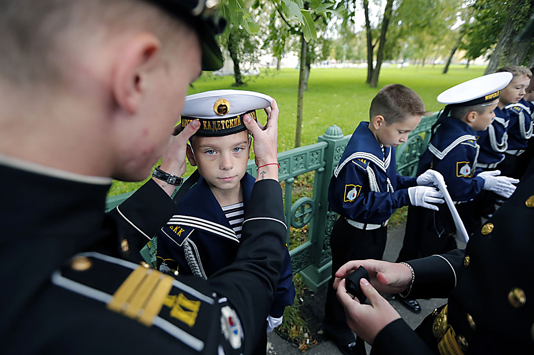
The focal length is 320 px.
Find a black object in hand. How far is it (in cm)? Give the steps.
Pixel: (356, 283)
Endpoints: (355, 297), (360, 266)
Span in the image = √((360 − 355)² + (297 − 266)²) = 31 px
Physical span ≈ 6.8 cm
Distance = focal length × physical span ÷ span in the image = 320 × 6.8 ÷ 31 = 70.2 cm
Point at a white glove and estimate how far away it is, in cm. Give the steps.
Pixel: (498, 183)
Endpoints: (478, 174), (514, 190)
Span in the image = √((514 − 478)² + (190 − 174)²) = 39 px
Physical span ≈ 18.0 cm
Distance = focal length × physical span ÷ span in the image = 320 × 18.0 ÷ 39 = 147.7 cm
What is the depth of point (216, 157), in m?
0.780
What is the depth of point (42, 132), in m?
0.361
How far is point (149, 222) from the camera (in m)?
0.649
